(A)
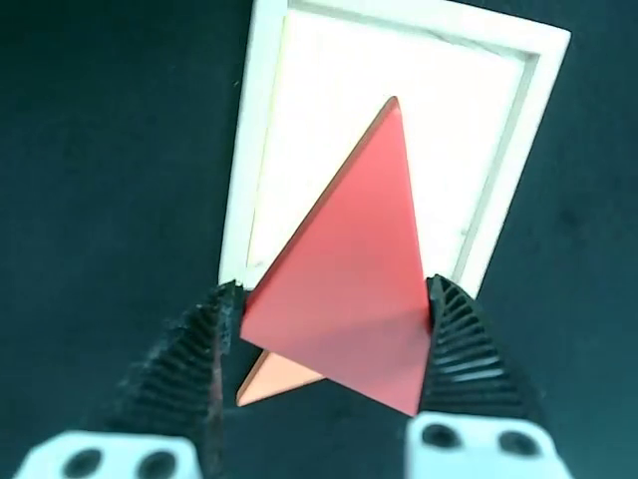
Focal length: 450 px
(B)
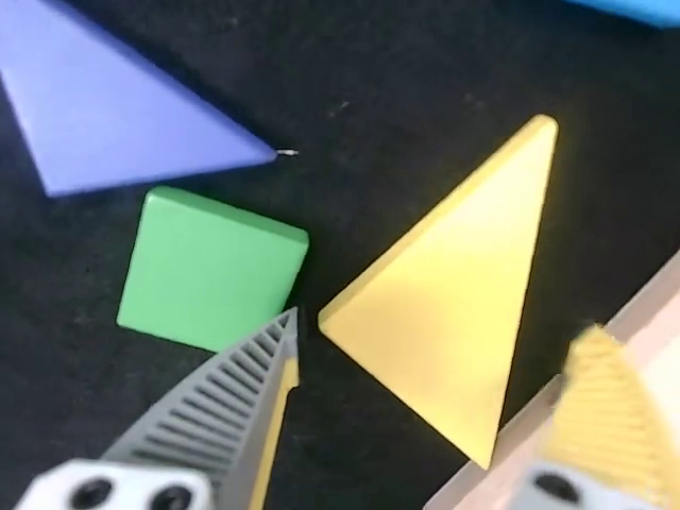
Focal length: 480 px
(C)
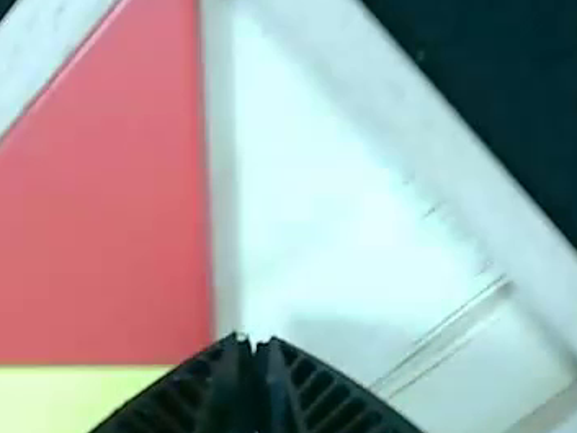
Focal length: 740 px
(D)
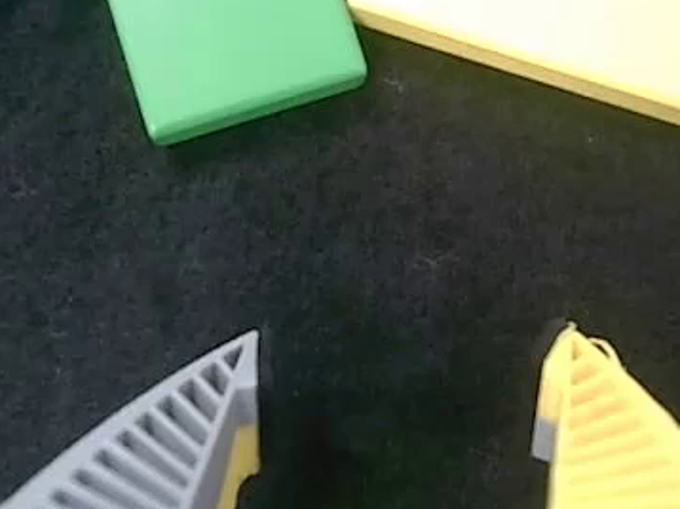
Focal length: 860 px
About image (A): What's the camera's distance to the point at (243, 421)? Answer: 23.2 cm
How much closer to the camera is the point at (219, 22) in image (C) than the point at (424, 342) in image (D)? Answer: 2.2 cm
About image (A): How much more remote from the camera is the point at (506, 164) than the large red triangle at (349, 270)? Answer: 8.4 cm
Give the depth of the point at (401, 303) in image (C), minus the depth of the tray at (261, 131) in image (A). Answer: -4.1 cm
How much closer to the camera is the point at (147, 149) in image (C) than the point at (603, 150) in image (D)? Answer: 2.1 cm
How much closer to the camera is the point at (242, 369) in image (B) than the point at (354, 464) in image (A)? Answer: 16.1 cm
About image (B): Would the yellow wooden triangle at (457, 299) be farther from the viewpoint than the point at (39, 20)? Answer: Yep
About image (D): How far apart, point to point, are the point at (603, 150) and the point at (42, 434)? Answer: 9.9 cm
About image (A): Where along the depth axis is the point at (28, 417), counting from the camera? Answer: 20.5 cm
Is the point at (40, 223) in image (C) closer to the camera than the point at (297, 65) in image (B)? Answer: Nope
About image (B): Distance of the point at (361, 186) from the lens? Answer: 11.0 cm
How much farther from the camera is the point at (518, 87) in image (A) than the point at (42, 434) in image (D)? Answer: 5.8 cm
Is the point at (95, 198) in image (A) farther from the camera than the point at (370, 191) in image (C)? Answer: Yep
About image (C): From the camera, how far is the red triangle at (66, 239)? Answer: 12.6 cm
